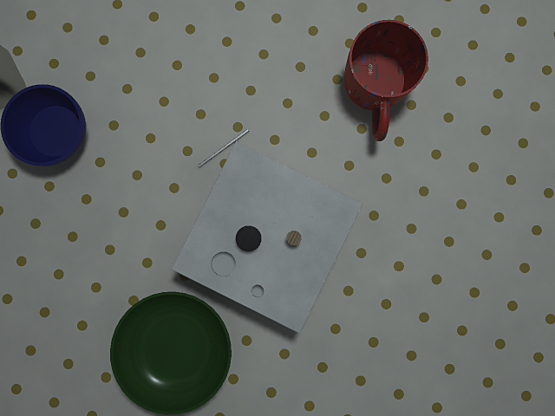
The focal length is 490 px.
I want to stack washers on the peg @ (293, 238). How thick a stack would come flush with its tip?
1.2 cm

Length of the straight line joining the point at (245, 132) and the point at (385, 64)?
17.1 cm

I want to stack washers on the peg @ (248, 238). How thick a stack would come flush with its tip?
0.6 cm

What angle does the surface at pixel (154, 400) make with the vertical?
39°

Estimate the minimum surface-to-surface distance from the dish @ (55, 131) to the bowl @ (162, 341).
16.5 cm

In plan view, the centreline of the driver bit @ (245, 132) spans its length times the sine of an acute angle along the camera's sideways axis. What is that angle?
53°

